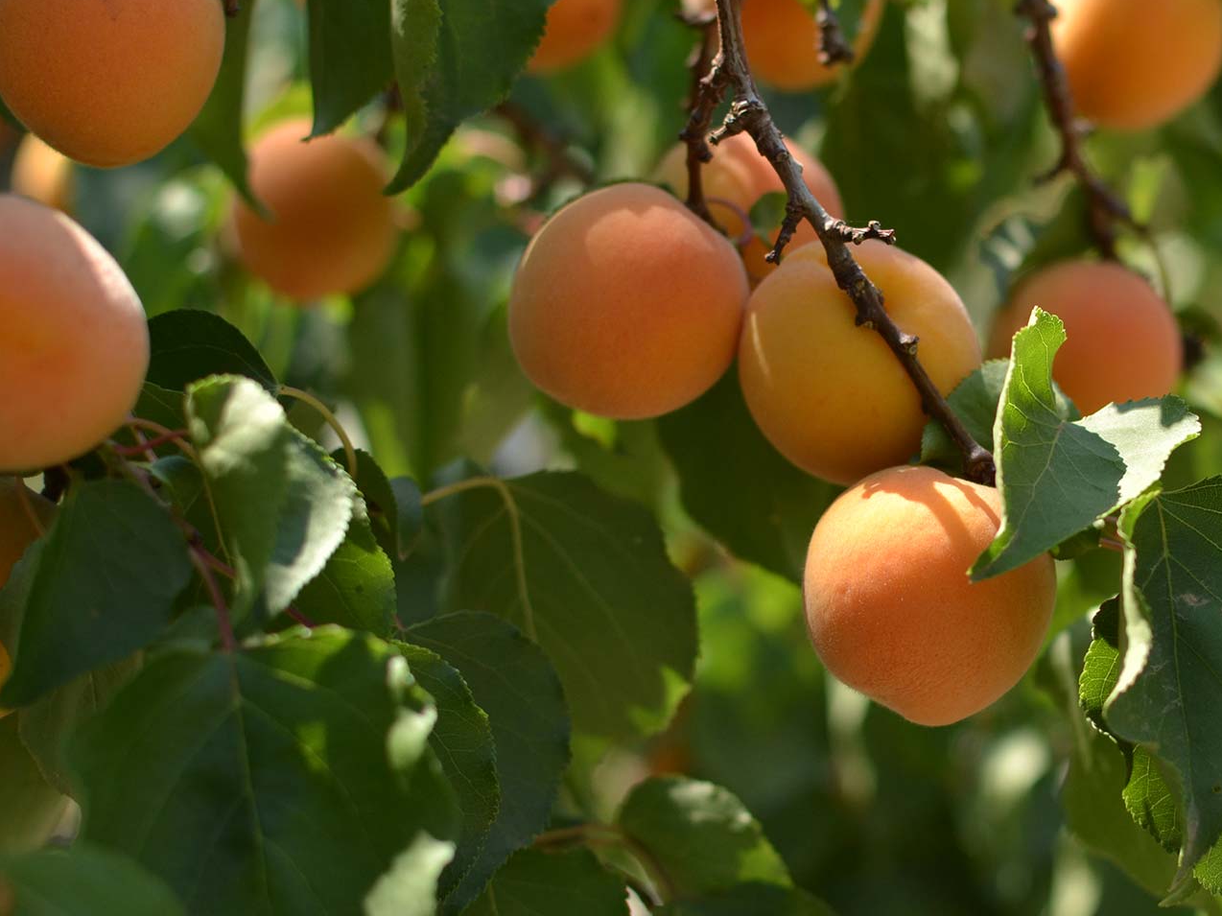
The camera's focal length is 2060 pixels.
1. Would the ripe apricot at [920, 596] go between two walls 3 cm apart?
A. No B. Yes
A.
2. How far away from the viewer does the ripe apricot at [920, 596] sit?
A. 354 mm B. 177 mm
A.
